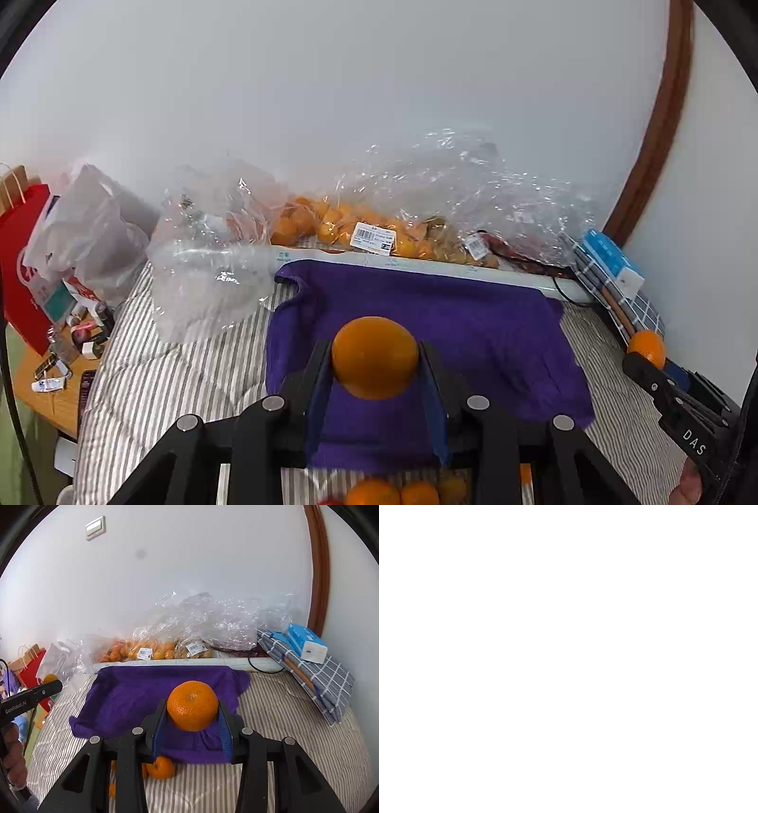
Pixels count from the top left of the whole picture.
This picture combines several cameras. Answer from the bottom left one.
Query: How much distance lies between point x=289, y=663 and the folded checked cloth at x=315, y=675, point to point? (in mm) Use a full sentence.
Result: Taking depth into account, point x=289, y=663 and the folded checked cloth at x=315, y=675 are 72 millimeters apart.
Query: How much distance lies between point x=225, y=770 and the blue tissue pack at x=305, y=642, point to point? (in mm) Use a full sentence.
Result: Taking depth into account, point x=225, y=770 and the blue tissue pack at x=305, y=642 are 342 millimeters apart.
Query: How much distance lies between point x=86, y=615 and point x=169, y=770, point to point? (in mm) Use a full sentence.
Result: Taking depth into account, point x=86, y=615 and point x=169, y=770 are 604 millimeters apart.
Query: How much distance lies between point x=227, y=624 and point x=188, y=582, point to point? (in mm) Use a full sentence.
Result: Taking depth into account, point x=227, y=624 and point x=188, y=582 are 181 millimeters apart.
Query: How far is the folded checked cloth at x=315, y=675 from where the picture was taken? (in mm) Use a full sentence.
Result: The folded checked cloth at x=315, y=675 lies at roughly 226 millimeters from the camera.
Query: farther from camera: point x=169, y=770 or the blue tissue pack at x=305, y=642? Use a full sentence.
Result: For point x=169, y=770 versus the blue tissue pack at x=305, y=642, the deeper object is the blue tissue pack at x=305, y=642.
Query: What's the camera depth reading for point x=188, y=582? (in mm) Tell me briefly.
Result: The distance between the lens and point x=188, y=582 is 401 millimeters.
